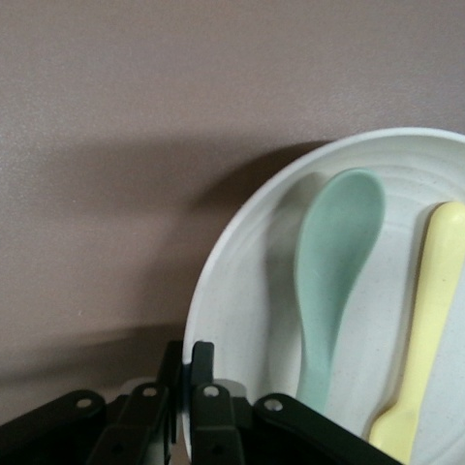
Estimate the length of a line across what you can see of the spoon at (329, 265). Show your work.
True size: about 8.3 cm
Endpoints: (301, 356), (359, 170)
Size in pixels = sqrt((359 - 301)^2 + (356 - 170)^2) = 195 px
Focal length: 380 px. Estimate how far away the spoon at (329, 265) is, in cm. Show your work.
Distance = focal length * true size / size in pixels = 380 * 8.3 / 195 = 16.2 cm
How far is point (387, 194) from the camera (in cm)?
16.7
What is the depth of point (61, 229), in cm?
14.9
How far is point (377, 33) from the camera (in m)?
0.164
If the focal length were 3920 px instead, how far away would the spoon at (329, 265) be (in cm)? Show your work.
Distance = focal length * true size / size in pixels = 3920 * 8.3 / 195 = 166.9 cm
